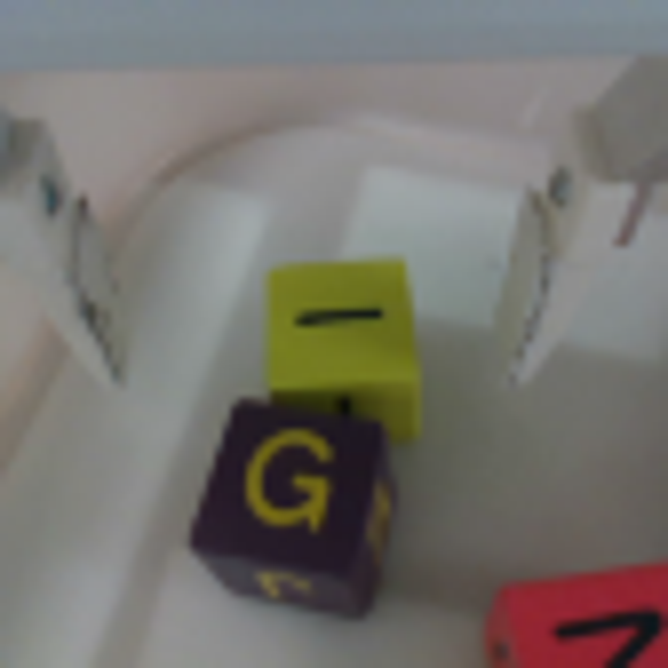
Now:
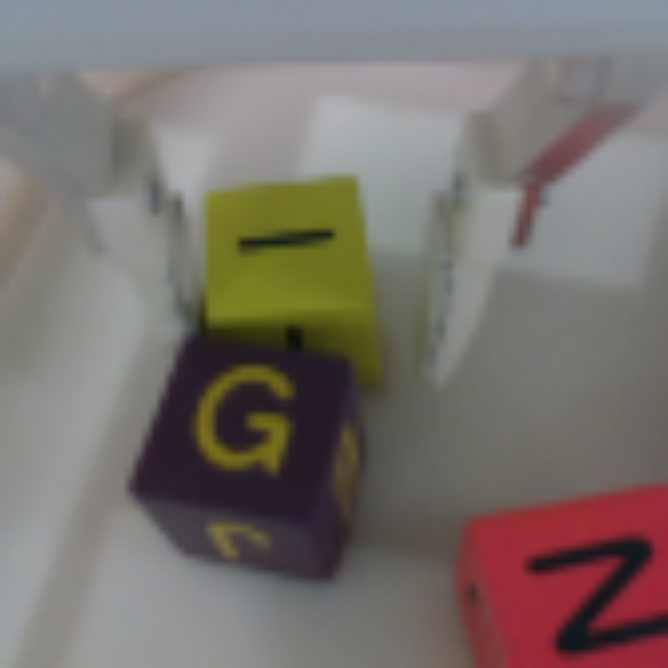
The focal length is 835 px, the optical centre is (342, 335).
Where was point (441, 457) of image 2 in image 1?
[472, 515]
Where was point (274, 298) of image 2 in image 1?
[327, 371]
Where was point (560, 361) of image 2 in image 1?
[584, 428]
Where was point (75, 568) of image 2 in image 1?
[136, 606]
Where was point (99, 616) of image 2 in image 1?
[157, 651]
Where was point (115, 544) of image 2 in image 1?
[172, 585]
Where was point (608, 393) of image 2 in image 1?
[628, 460]
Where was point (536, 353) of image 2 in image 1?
[562, 420]
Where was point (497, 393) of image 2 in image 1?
[524, 456]
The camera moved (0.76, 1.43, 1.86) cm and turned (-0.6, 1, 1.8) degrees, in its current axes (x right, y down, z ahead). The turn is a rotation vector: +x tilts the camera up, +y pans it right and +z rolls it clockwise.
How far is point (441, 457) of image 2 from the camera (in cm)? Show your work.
In image 1: (472, 515)
Lens distortion: small
Corrected for the turn = (472, 515) rotated by (0.6, -1, -1.8) degrees = (462, 501)
Parallax in y = 501 − 457 = 44 px
Pixels from centre = 501 − 335 = 166 px
Depth = (focal length × move down − pixels from centre × move ahead) / parallax = (835 × 1.43 − 166 × 1.86) / 44 = (1194.05 − 308.76) / 44 = 885.29 / 44 = 20.1 cm
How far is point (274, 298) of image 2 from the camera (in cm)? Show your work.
In image 1: (327, 371)
Lens distortion: small
Corrected for the turn = (327, 371) rotated by (0.6, -1, -1.8) degrees = (313, 363)
Parallax in y = 363 − 298 = 65 px
Pixels from centre = 363 − 335 = 28 px
Depth = (focal length × move down − pixels from centre × move ahead) / parallax = (835 × 1.43 − 28 × 1.86) / 65 = (1194.05 − 52.08) / 65 = 1141.97 / 65 = 17.6 cm
